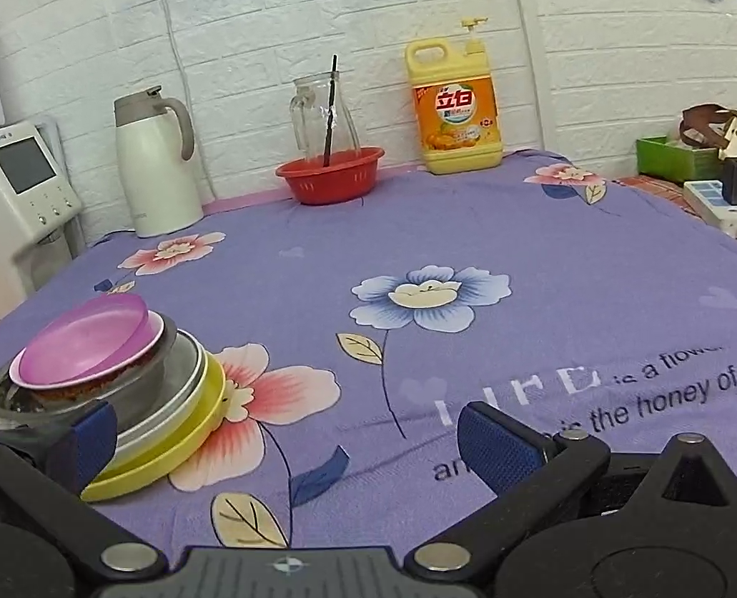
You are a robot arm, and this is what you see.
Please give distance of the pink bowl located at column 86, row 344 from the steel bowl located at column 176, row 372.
2.9 in
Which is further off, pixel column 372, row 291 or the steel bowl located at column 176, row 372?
Pixel column 372, row 291
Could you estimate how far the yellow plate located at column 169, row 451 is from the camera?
10.8 in
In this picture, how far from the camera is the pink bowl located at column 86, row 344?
12.6 in
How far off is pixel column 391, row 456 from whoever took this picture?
10.6 in
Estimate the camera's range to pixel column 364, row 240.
24.5 in
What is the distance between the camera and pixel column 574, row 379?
11.8 in
